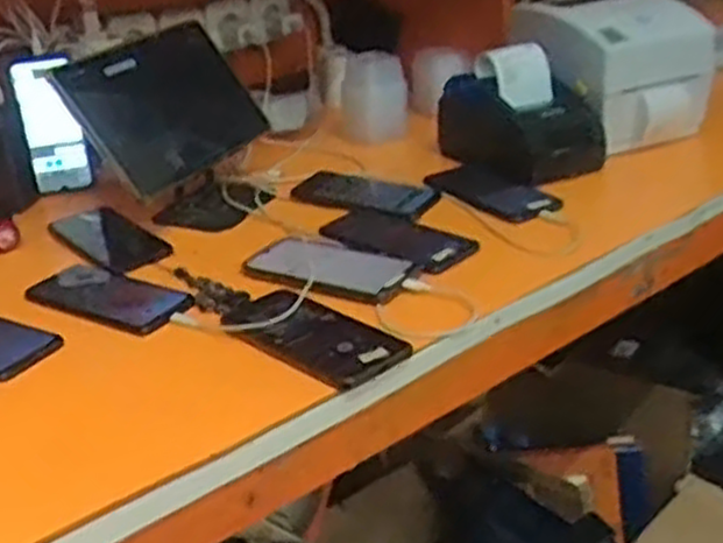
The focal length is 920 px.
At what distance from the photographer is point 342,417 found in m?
0.729

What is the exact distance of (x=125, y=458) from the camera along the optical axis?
2.327ft

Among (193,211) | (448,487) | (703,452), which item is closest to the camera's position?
(193,211)

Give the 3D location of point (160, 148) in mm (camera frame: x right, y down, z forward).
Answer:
(-259, -158, 1166)

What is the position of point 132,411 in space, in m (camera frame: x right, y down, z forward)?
(-0.187, 0.115, 0.740)

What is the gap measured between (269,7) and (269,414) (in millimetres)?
892

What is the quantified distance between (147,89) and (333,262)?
374 mm

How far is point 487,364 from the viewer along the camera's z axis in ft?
2.682

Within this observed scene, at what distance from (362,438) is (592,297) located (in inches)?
11.46

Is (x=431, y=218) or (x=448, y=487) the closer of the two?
(x=431, y=218)

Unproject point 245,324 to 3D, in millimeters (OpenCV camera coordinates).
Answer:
(-104, 47, 812)

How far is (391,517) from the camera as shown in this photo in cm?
129.9

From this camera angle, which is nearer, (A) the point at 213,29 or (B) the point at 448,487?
(B) the point at 448,487

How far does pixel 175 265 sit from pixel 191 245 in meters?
0.046

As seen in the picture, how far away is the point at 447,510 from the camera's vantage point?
51.33 inches

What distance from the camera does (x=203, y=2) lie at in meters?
1.389

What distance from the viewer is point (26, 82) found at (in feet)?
3.726

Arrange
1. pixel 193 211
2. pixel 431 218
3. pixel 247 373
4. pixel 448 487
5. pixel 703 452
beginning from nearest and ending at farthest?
pixel 247 373
pixel 431 218
pixel 193 211
pixel 448 487
pixel 703 452

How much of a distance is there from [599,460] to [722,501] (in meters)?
0.175

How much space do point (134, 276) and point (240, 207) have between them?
19.1 centimetres

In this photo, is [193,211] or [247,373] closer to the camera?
[247,373]

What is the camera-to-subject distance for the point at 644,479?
4.344 ft

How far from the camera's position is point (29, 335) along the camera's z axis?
81.1cm
